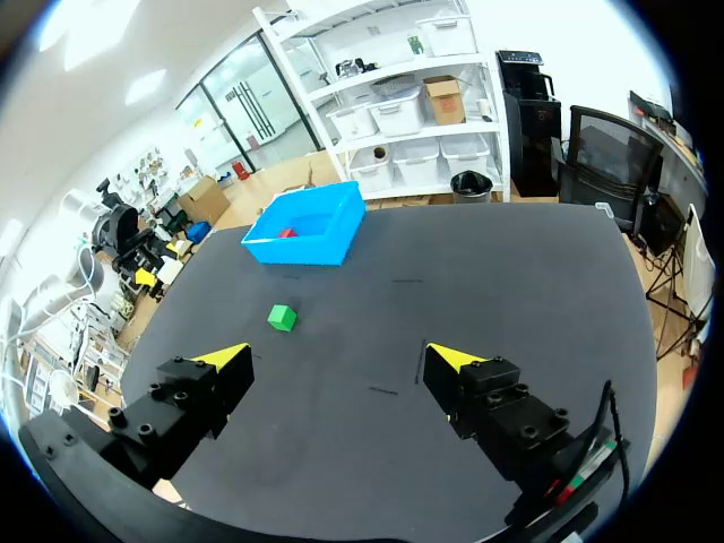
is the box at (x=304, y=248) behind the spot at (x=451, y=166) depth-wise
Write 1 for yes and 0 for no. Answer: 0
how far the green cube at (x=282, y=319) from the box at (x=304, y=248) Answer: It's about 0.13m.
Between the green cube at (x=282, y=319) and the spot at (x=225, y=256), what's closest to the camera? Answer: The green cube at (x=282, y=319) is closer to the camera.
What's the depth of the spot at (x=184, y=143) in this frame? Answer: Roughly 3.46m.
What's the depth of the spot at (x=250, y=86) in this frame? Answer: 2.78m from the camera.
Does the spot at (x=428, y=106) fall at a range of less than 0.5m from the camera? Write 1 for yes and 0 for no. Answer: 0
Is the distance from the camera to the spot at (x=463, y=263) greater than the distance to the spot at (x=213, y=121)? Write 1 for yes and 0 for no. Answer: 0
